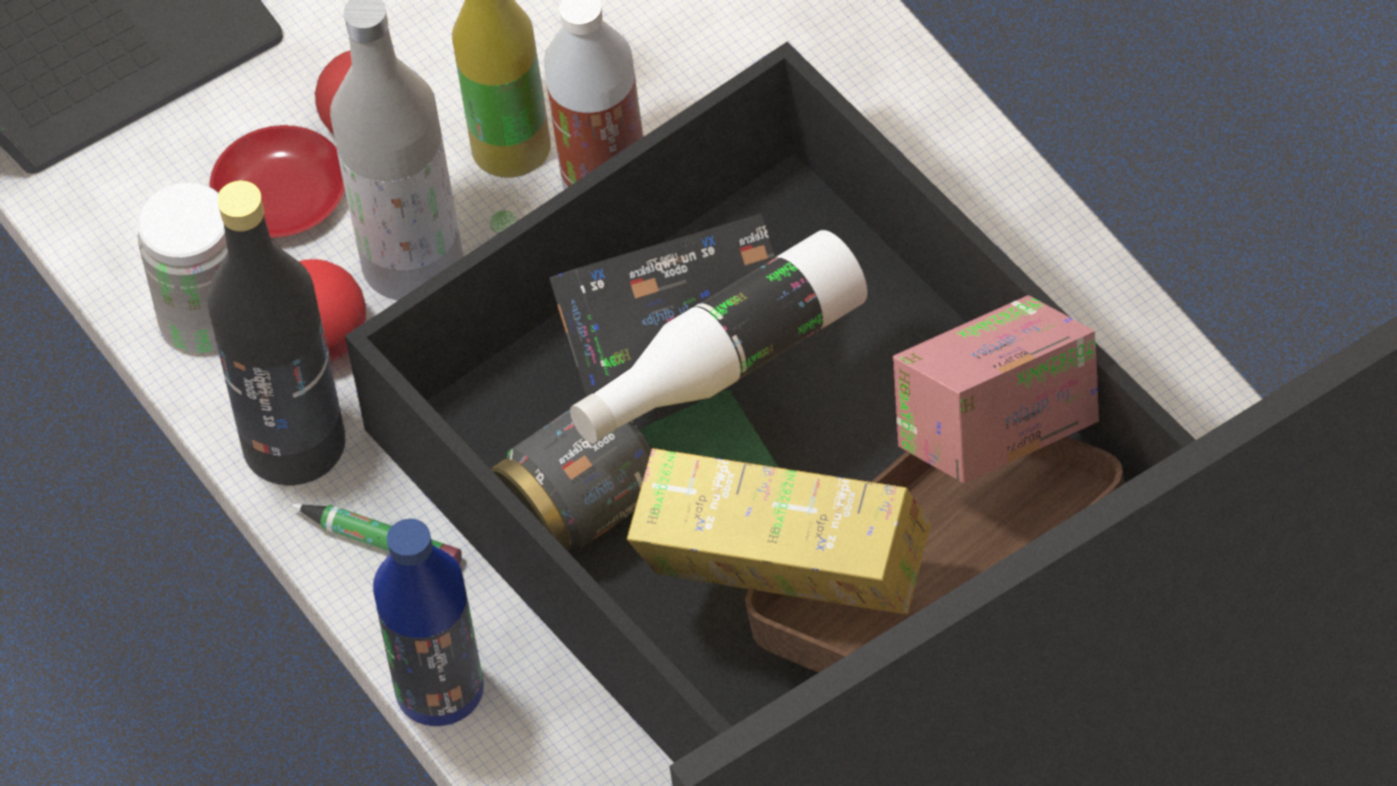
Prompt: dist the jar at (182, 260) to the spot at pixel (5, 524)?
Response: ~3.7 ft

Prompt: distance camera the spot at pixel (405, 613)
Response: ~14.6 ft

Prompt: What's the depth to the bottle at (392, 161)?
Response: ~15.2 ft

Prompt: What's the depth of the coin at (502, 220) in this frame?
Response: ~15.8 ft

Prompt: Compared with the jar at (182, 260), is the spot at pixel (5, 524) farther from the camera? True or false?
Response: True

